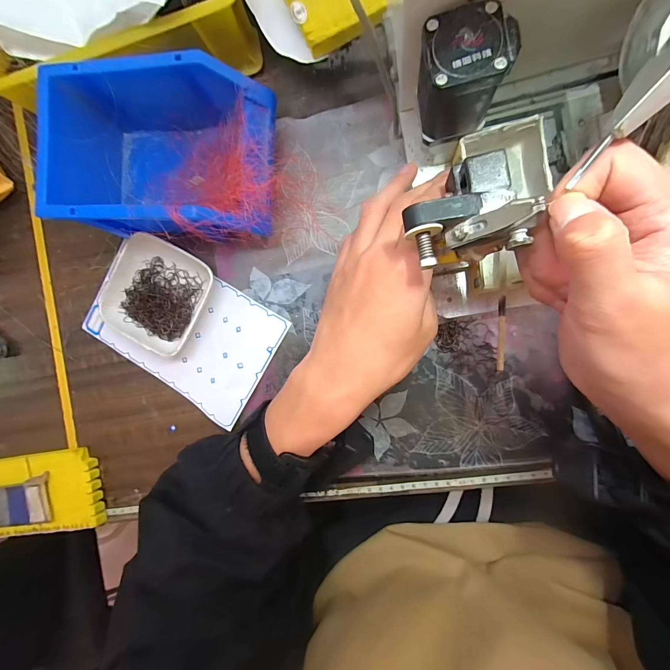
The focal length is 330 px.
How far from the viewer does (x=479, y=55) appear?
0.181 meters

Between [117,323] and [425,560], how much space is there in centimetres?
38.5

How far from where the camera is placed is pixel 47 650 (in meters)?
0.610

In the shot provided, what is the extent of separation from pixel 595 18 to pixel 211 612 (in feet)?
1.524

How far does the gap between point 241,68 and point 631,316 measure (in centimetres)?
35.7

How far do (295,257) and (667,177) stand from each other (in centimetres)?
24.9

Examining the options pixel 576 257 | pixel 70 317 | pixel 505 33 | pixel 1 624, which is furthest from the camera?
pixel 1 624

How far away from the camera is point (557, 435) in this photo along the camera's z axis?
276 millimetres

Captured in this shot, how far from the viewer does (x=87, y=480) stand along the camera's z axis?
344 mm

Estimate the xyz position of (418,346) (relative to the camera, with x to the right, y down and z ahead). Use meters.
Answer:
(0.052, 0.007, 0.207)

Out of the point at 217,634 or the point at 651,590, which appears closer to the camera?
the point at 217,634

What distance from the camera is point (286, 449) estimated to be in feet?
0.722

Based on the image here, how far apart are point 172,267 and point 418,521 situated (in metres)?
0.390

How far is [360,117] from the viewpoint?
0.300 metres

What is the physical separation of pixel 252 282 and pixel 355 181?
0.133 metres

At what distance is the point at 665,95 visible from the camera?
117mm

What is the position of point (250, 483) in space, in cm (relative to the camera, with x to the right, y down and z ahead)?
(-5.8, 10.2, 22.9)

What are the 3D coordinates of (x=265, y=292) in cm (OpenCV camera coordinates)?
(-6.6, -4.1, 31.8)

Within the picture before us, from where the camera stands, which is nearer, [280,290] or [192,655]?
[192,655]

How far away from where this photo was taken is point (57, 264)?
0.361m

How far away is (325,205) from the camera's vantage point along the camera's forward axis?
310 mm

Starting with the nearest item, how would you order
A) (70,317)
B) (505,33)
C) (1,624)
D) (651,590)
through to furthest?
(505,33) < (651,590) < (70,317) < (1,624)

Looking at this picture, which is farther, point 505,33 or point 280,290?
point 280,290
